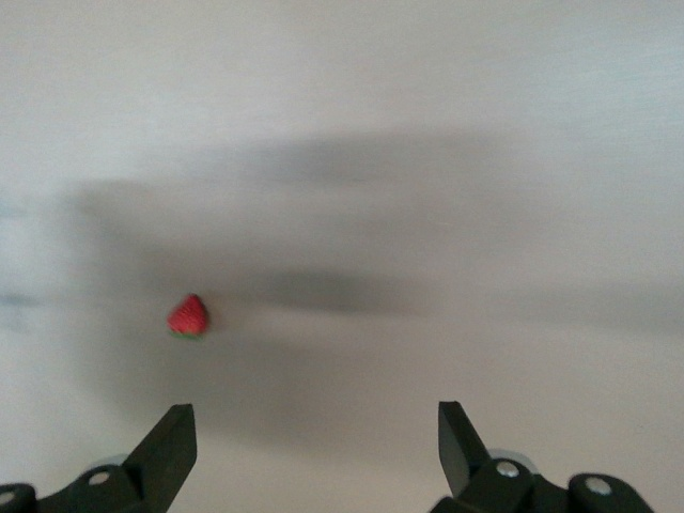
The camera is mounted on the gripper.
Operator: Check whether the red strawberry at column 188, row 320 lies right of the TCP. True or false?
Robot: false
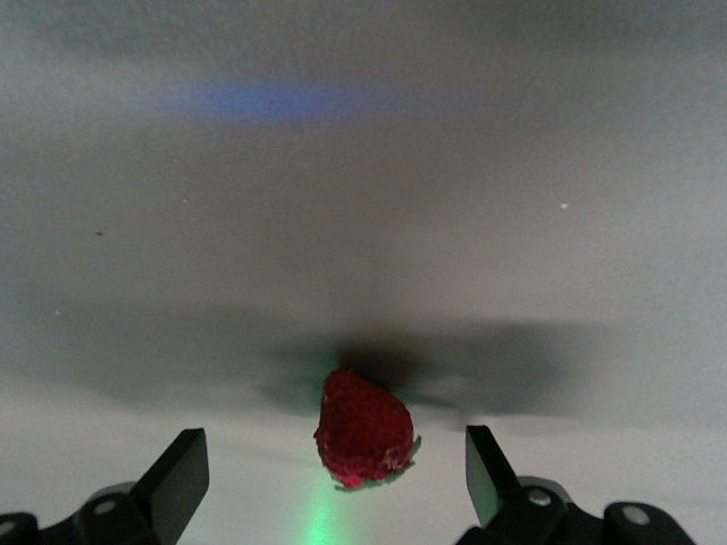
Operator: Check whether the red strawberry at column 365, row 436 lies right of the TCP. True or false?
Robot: true
